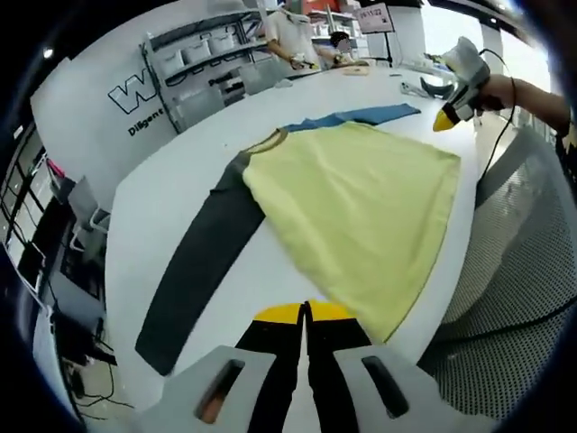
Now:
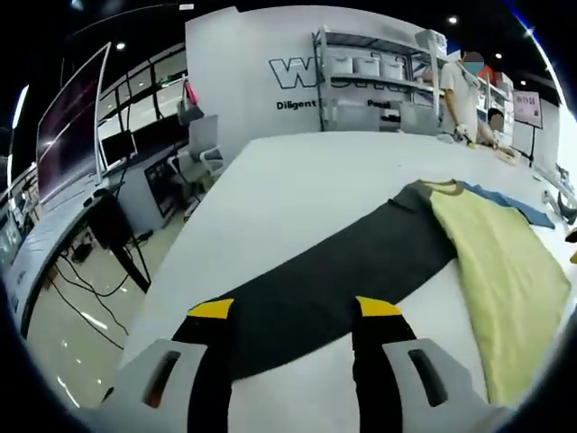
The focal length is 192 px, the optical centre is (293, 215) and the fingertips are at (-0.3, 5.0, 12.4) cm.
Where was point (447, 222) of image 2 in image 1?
[252, 183]
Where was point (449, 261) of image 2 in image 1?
[263, 218]
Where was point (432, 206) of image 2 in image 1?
[243, 174]
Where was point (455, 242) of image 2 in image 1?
[260, 200]
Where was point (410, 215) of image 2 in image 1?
[228, 193]
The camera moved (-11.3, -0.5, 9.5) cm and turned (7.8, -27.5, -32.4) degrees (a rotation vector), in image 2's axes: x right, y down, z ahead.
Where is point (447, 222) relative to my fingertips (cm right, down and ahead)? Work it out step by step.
Match in image 1: (252, 183)
Lens distortion: too large to triangulate
Depth by eye ≈ 20.3 cm
Right of the camera ≈ 21.5 cm
Down from the camera ≈ 0.9 cm
Offset = (right, down, depth) − fingertips = (21.5, 0.9, 20.3) − (-0.3, 5.0, 12.4) = (21.8, -4.1, 7.9) cm
Would closing now pinch that exact spot? no
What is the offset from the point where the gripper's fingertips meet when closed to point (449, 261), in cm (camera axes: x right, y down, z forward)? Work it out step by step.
Match in image 1: (263, 218)
Lens distortion: too large to triangulate
Depth by eye ≈ 17.2 cm
Right of the camera ≈ 19.2 cm
Down from the camera ≈ 5.6 cm
Offset = (right, down, depth) − fingertips = (19.2, 5.6, 17.2) − (-0.3, 5.0, 12.4) = (19.5, 0.6, 4.8) cm
Would closing now pinch that exact spot? no
